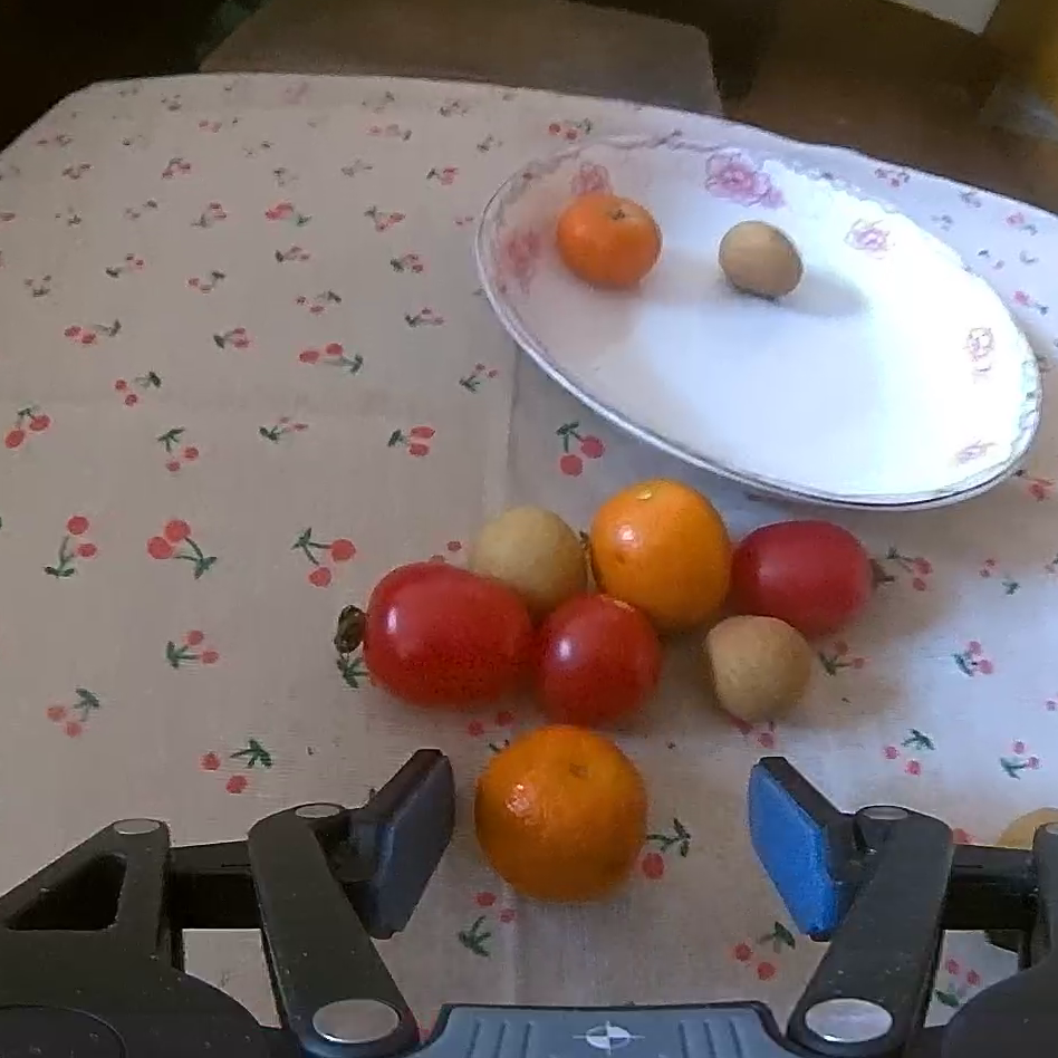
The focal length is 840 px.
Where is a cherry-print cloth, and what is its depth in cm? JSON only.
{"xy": [48, 539], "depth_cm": 17.7}
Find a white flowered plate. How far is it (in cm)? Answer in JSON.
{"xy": [891, 383], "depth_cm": 26.8}
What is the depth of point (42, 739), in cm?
15.1
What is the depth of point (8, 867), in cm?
13.5
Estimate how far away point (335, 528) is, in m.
0.20
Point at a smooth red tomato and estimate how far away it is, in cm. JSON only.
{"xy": [599, 655], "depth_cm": 17.2}
